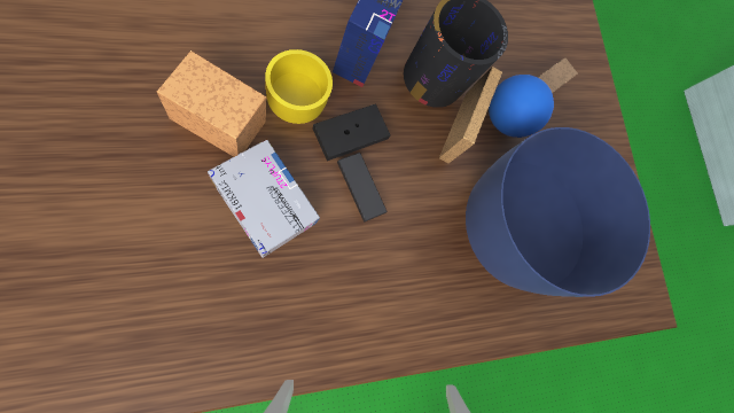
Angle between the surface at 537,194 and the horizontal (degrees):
0 deg
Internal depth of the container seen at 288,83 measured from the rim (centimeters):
3 centimeters
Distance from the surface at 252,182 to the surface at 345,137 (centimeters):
11 centimeters
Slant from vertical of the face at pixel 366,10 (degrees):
90 deg
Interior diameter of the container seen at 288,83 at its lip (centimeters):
5 centimeters
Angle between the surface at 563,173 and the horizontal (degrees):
79 deg
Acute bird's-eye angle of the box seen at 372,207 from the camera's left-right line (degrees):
65 deg
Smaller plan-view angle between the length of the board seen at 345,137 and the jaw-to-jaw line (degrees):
27 deg
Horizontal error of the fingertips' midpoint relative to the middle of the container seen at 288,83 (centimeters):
24 centimeters
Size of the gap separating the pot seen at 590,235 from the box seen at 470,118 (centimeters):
3 centimeters
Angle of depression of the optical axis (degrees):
71 deg
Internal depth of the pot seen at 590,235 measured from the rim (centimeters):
8 centimeters
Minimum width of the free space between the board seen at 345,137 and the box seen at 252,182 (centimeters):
5 centimeters
